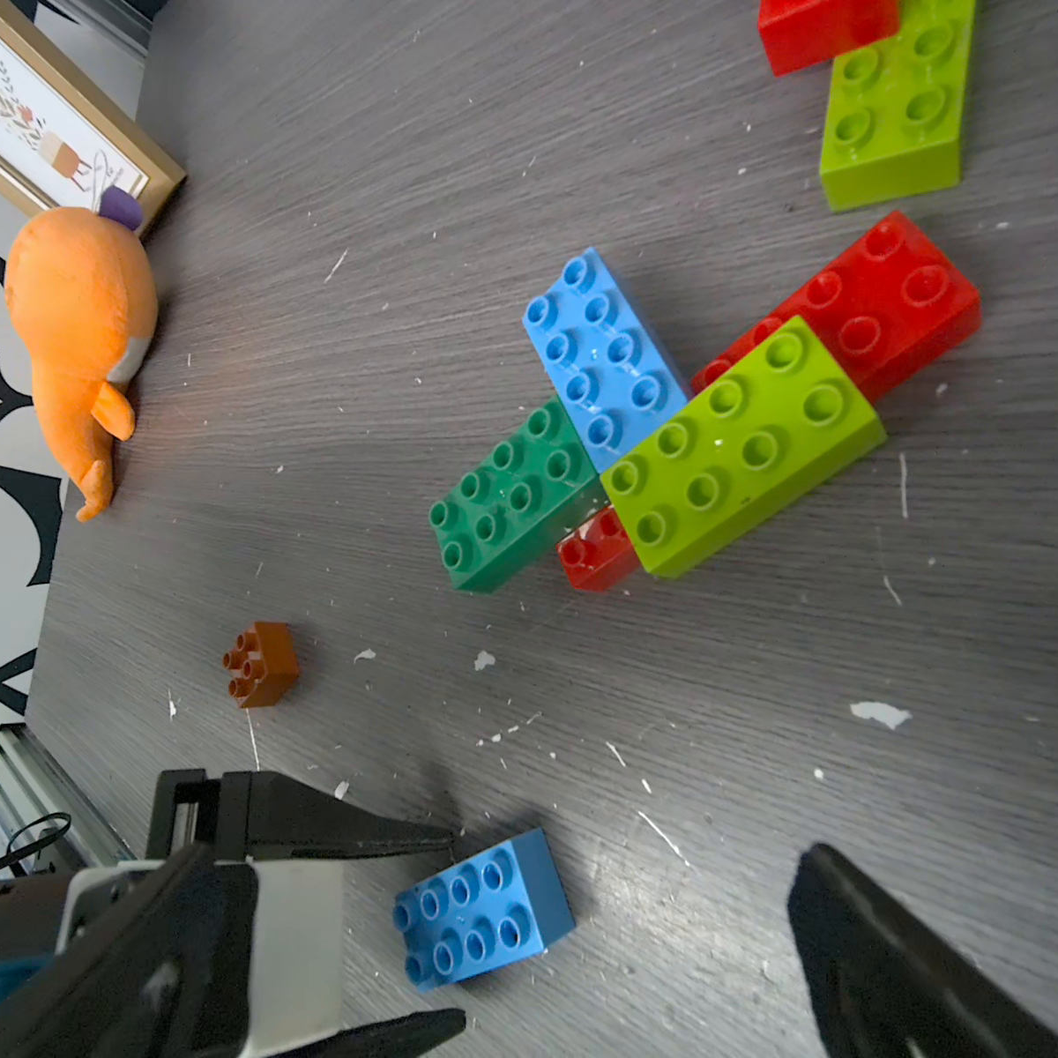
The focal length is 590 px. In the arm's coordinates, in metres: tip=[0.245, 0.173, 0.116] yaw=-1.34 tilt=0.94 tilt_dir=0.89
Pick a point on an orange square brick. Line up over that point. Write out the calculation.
Orange square brick: at (261, 663)
Going straight down, the gripper lands at: (749, 787)
Gap right in the image ≈ -0.239 m
Gap up in the image ≈ 0.037 m
Image right, in the arm's axes = (cos(yaw), sin(yaw)) = (cos(-1.34), sin(-1.34)) = (0.229, -0.973)
Image up, in the arm's axes = (-sin(yaw), cos(yaw)) = (0.973, 0.229)
Move = gap right × image right + gap up × image up = -0.239 × (0.229, -0.973) + 0.037 × (0.973, 0.229) = (-0.019, 0.241) m
New position = tip + move = (0.245, 0.173) + (-0.019, 0.241) = (0.226, 0.414) m
Distance to move = √((-0.019)² + 0.241²) = 0.242 m
Already lined up (within 0.02 m)? 0.242 ≥ 0.02, so no
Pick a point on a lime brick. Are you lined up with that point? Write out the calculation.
Lime brick: at (785, 424)
Going straight down, the gripper lands at: (749, 787)
Gap right in the image ≈ 0.029 m
Gap up in the image ≈ 0.086 m
Image right, in the arm's axes = (cos(yaw), sin(yaw)) = (cos(-1.34), sin(-1.34)) = (0.229, -0.973)
Image up, in the arm's axes = (-sin(yaw), cos(yaw)) = (0.973, 0.229)
Move = gap right × image right + gap up × image up = 0.029 × (0.229, -0.973) + 0.086 × (0.973, 0.229) = (0.090, -0.009) m
New position = tip + move = (0.245, 0.173) + (0.090, -0.009) = (0.335, 0.164) m
Distance to move = √(0.090² + (-0.009)²) = 0.090 m
Lined up (within 0.02 m)? 0.090 ≥ 0.02, so no
